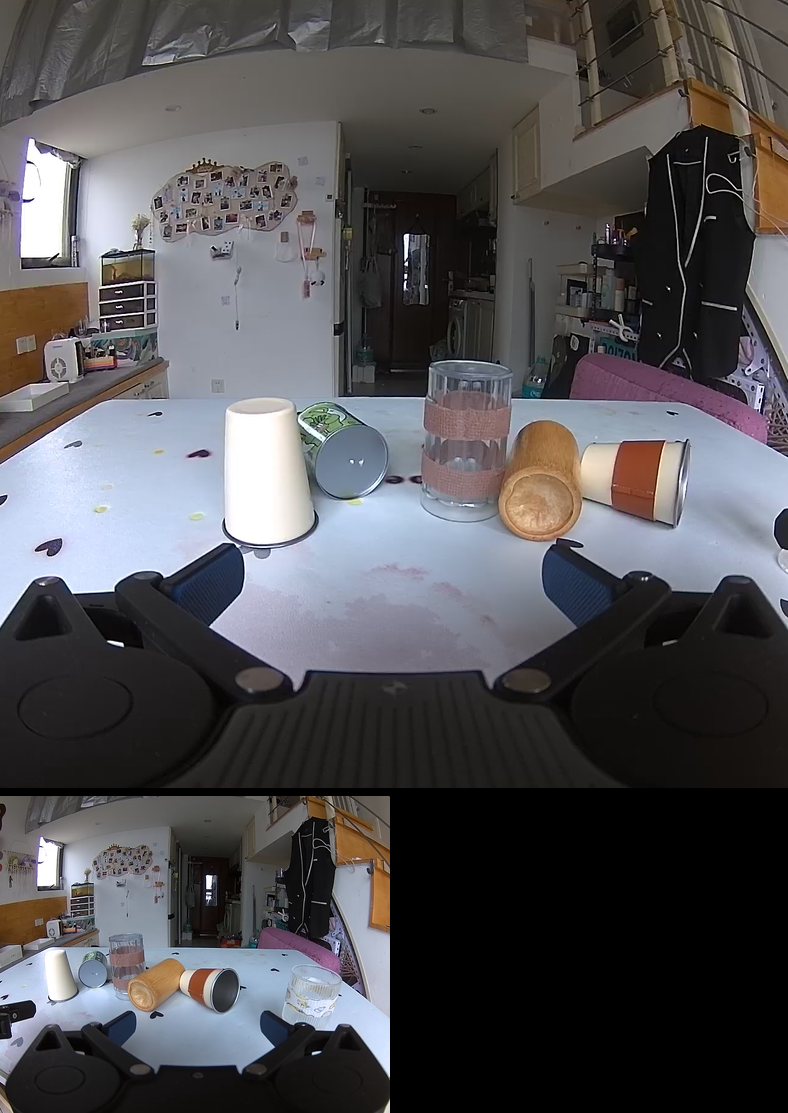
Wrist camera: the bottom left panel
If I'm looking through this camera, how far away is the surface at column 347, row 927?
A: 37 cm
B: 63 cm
B
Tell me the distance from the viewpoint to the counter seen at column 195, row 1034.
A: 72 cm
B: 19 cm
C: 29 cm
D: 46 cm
C
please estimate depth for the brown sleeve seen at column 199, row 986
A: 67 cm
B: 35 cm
B
